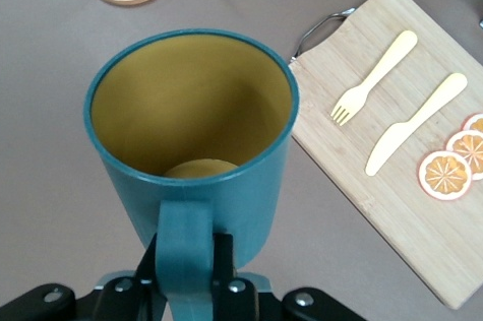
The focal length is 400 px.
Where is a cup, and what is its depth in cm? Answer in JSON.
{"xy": [190, 111], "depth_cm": 21.6}
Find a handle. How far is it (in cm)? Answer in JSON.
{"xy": [406, 42], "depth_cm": 49.1}
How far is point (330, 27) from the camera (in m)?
0.519
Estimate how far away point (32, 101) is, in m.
0.506
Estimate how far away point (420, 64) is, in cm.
49.1
